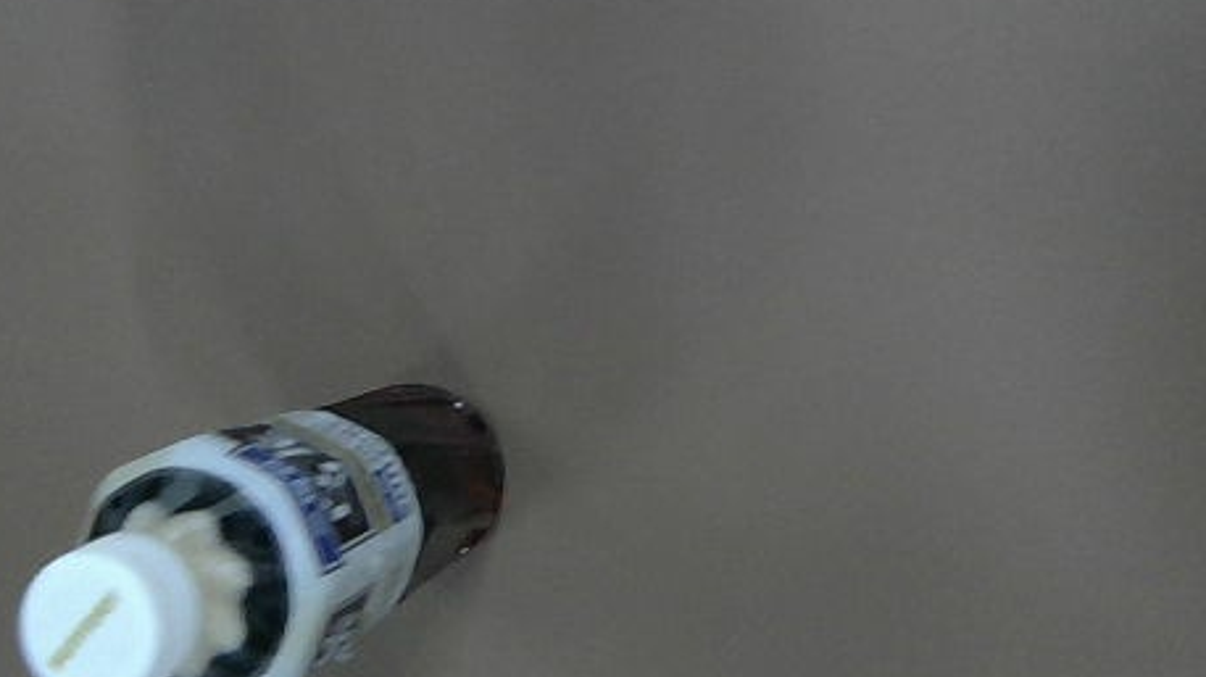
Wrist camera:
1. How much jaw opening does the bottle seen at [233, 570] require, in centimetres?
About 6.3 centimetres across.
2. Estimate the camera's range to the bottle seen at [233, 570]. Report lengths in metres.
Looks like 0.286 metres.
